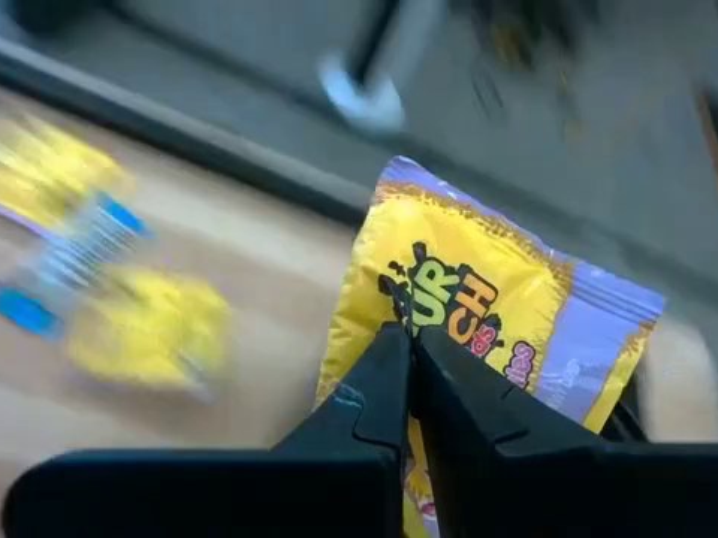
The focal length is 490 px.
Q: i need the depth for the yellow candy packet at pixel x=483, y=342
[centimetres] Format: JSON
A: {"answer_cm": 11.5}
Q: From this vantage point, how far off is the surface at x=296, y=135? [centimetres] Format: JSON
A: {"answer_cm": 157.7}
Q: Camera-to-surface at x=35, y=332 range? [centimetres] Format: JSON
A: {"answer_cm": 28.0}
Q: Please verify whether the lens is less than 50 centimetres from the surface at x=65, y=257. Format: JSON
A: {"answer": true}
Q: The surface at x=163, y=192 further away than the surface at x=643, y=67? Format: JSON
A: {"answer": false}
